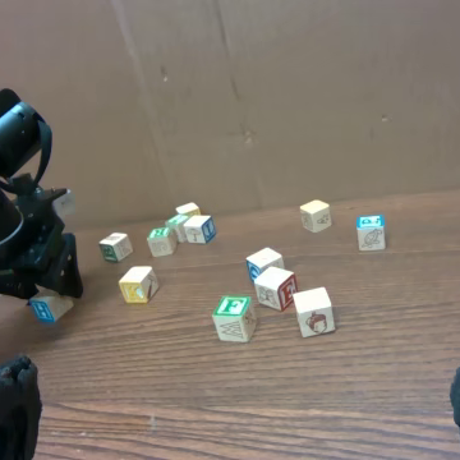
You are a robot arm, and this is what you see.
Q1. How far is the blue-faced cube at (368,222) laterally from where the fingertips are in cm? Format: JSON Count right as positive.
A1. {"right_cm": 12.8}

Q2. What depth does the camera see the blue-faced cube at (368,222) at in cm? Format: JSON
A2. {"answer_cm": 47.9}

